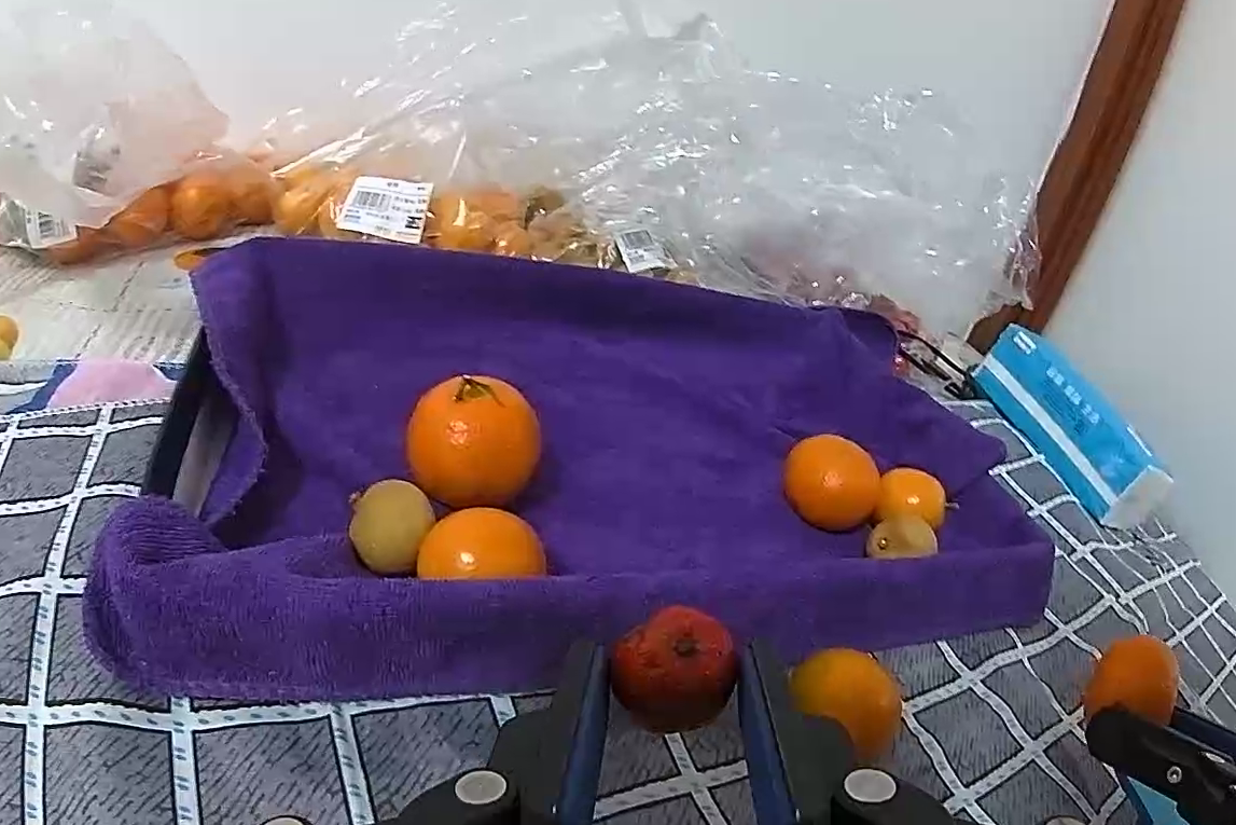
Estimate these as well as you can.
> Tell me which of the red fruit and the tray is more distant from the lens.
The tray
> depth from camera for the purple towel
About 303 mm
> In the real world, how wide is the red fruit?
About 24 mm
